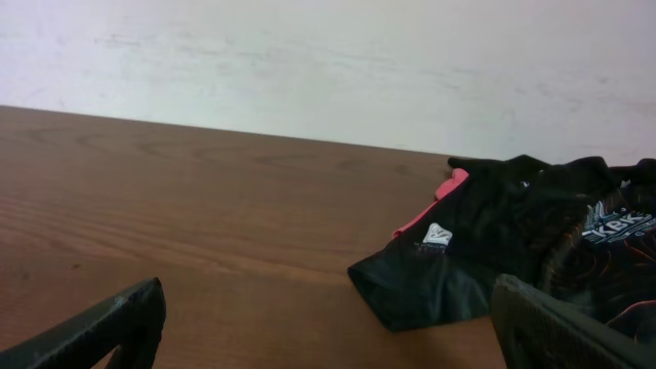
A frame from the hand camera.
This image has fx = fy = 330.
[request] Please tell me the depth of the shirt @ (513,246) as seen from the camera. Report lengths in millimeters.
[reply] 362 millimetres
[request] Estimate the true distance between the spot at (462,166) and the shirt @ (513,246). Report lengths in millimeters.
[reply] 194 millimetres
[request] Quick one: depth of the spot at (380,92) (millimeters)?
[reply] 558 millimetres
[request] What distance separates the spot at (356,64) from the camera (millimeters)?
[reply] 537 millimetres
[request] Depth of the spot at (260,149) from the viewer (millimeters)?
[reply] 568 millimetres
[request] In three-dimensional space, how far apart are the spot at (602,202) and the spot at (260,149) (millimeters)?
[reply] 475 millimetres
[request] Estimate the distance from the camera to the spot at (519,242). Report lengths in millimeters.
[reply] 365 millimetres
